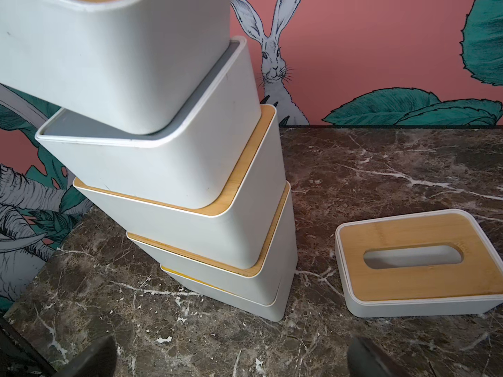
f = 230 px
- Would the hand remain short of the bamboo-lidded tissue box at x=421, y=263 following a 40 centimetres forward move along its axis? Return a boolean.
= False
- How far must the arm move sideways so the gripper is aligned with the bamboo-lidded tissue box at x=421, y=263? Report lengths in cm. Positive means right.
= 27.3
